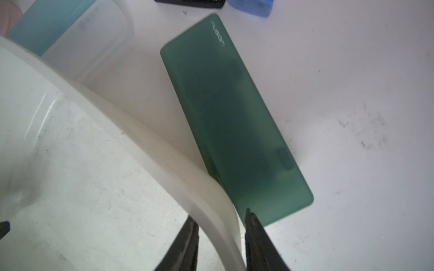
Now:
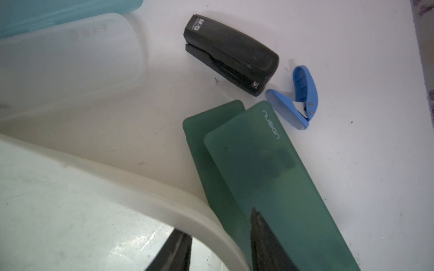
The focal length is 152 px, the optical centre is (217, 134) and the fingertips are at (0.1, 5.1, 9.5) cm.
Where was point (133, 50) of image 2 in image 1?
[119, 18]
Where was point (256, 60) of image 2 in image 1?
out of view
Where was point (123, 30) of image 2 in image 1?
[108, 6]
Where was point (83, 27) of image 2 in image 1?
[86, 16]
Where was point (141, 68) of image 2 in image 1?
[127, 30]
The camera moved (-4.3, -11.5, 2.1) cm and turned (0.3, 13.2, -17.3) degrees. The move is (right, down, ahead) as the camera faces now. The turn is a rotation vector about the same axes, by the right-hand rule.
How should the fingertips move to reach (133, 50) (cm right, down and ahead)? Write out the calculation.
Same point in image 1: (119, 18)
Lens distortion: small
Corrected for the turn = (119, 18) rotated by (-0.3, -13.2, 17.3) degrees = (111, -34)
Shift in y = -34 - 50 = -84 px
Pixels from centre = -34 - 134 = -168 px
Depth = (focal length * move down - pixels from centre * move ahead) / shift = (152 * (-11.5) - (-168) * 2.1) / (-84) = (-1748 - (-352.8)) / (-84) = -1395.2 / (-84) = 16.6 cm
Right of the camera: about -9.1 cm
Down from the camera: about -8.5 cm
From the fingertips = (right, down, depth) - fingertips = (-9.1, -8.5, 16.6) - (0.1, 5.1, 9.5) = (-9.2, -13.6, 7.1) cm
If I closed now, would that point be between the fingertips? no
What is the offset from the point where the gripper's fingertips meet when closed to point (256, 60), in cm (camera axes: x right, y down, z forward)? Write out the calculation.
Same point in image 1: out of view, so can't triangulate
Depth: about 15.6 cm
Right of the camera: about 4.0 cm
Down from the camera: about -7.1 cm
From the fingertips = (right, down, depth) - fingertips = (4.0, -7.1, 15.6) - (0.1, 5.1, 9.5) = (3.9, -12.2, 6.1) cm
If I closed now, would that point be between the fingertips? no
